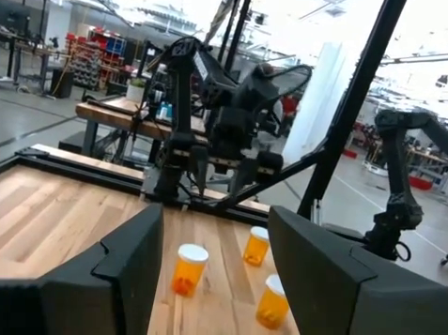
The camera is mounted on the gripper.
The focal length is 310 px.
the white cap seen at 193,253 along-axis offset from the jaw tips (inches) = 11.5
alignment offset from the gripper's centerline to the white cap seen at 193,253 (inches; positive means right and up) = (-0.4, -8.7)
